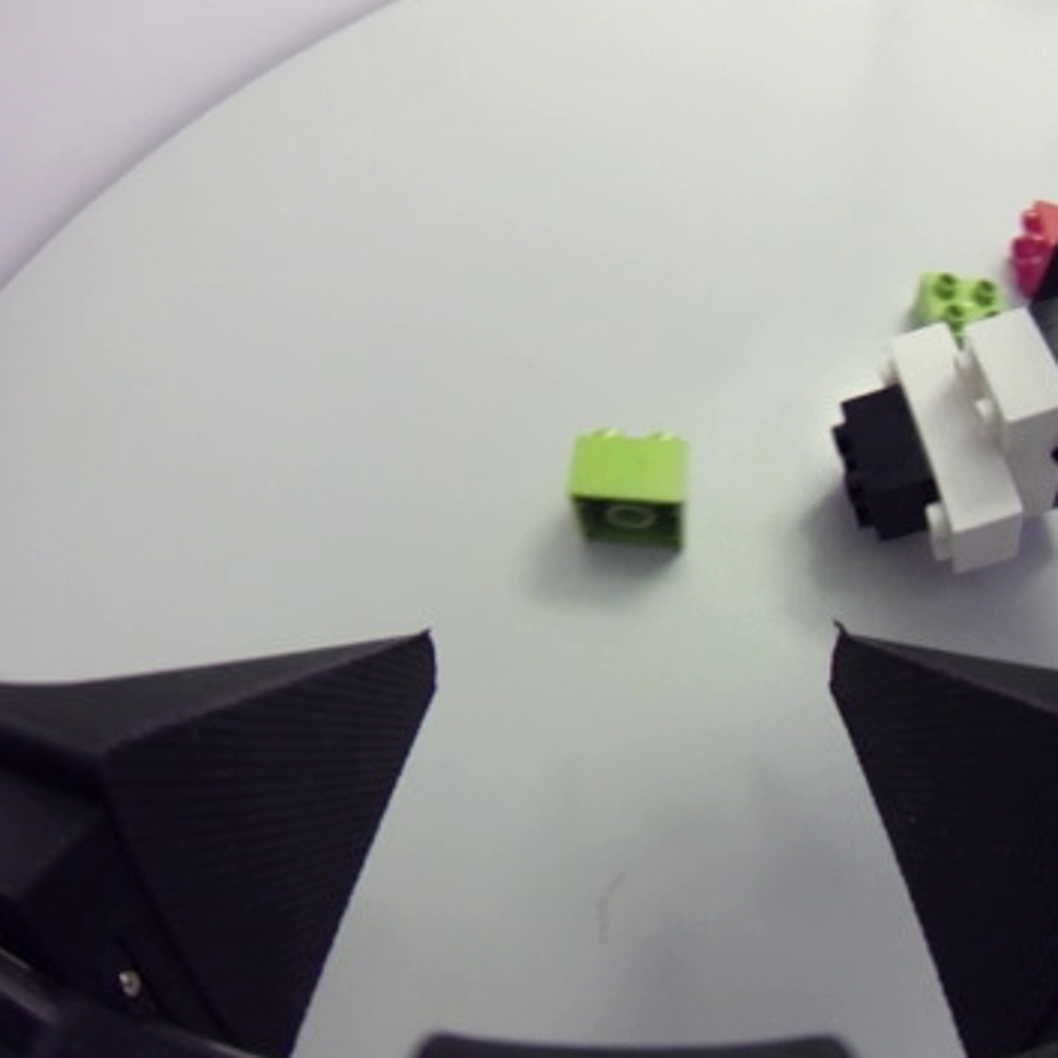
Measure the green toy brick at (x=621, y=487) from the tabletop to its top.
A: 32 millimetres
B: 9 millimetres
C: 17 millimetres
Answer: A
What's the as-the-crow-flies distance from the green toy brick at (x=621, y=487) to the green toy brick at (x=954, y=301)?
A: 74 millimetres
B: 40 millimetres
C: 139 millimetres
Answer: C
